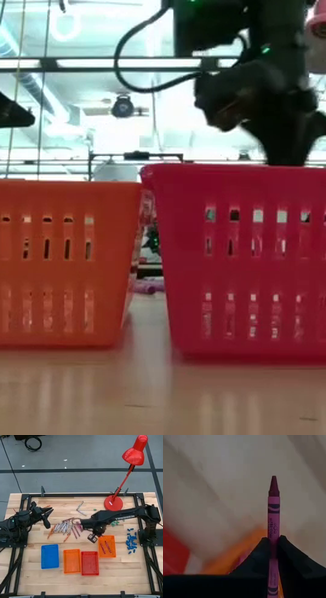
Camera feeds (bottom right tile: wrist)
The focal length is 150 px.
Query: State the distance between the gripper fingertips and the magenta crayon seen at (273, 514). Give it in centimetres. Just the number.
Result: 2.6
